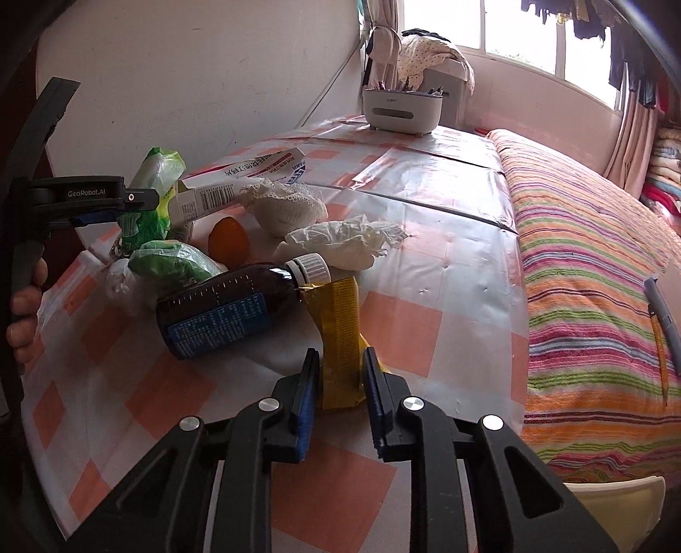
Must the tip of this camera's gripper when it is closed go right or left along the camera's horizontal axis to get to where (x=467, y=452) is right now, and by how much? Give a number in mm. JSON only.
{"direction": "right", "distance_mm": 39}

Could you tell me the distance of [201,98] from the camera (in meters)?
0.512

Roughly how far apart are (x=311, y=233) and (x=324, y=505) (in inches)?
6.76

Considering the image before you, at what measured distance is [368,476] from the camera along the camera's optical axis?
105mm

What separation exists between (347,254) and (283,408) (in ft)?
0.398

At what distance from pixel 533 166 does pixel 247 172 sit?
69.6 cm

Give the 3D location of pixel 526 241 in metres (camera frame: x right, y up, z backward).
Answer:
(0.260, 0.068, -0.294)

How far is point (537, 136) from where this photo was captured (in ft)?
5.200

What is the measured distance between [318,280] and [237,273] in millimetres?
51

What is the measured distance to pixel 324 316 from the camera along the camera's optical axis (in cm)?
11.5

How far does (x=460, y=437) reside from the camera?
2.60 inches

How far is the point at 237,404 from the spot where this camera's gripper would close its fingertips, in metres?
0.067

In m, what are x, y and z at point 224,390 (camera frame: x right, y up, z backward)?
(-0.069, -0.060, -0.138)

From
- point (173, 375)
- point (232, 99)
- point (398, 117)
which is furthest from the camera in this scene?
point (232, 99)

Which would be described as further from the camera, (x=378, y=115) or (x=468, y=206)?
(x=378, y=115)

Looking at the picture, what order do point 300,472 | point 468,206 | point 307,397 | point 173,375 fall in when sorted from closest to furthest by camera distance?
1. point 307,397
2. point 300,472
3. point 173,375
4. point 468,206

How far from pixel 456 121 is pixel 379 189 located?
71.58 inches

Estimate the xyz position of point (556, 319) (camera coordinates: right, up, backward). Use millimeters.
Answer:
(202, -28, -182)

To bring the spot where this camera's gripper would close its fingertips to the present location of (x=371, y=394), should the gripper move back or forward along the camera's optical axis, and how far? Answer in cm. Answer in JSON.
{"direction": "back", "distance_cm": 4.1}

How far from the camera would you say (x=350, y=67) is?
1.038 m

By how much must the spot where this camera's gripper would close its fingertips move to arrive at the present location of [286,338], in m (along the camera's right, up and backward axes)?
(-0.036, 0.005, -0.036)

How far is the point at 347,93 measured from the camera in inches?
44.42

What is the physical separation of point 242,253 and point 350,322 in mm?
145

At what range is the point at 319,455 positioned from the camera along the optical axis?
0.371 feet

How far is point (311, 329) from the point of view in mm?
170

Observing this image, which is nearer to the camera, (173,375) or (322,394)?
(322,394)

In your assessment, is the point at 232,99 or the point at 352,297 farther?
the point at 232,99
